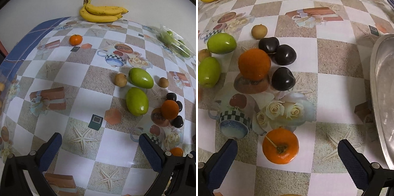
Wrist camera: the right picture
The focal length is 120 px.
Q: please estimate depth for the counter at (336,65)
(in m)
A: It's 0.146 meters away.
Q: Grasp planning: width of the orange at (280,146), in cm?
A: The orange at (280,146): about 3.5 centimeters.
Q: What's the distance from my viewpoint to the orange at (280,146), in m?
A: 0.103 meters from the camera.
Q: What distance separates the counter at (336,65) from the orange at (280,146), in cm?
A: approx 12.4 centimeters
